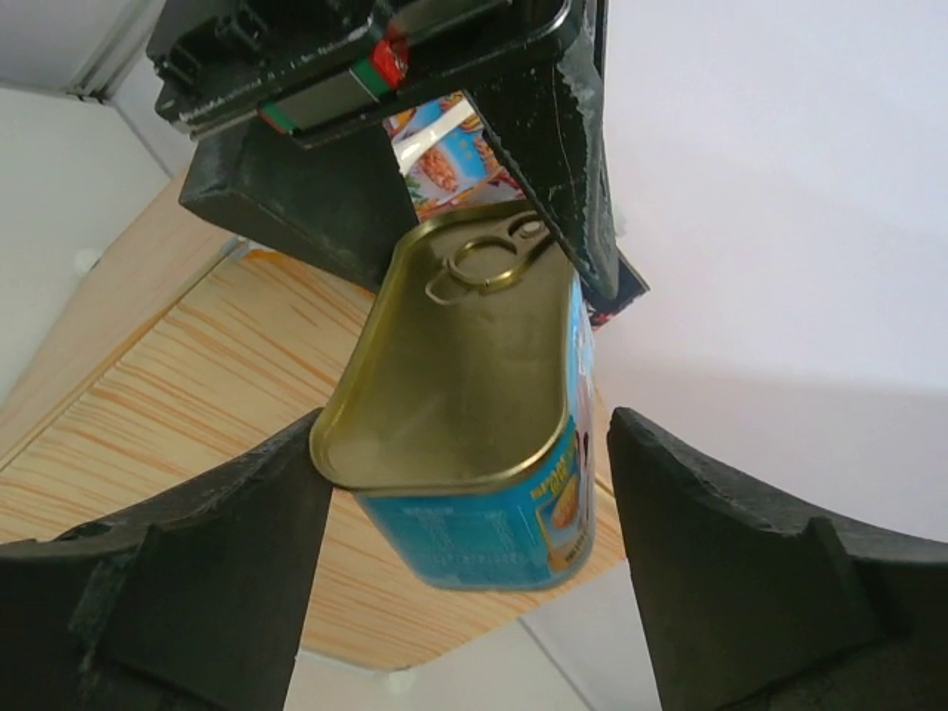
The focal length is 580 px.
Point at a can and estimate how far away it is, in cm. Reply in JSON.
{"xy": [455, 421], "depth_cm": 11.7}
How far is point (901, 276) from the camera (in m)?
0.615
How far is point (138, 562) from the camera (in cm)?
6.1
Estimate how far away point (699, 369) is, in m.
0.697
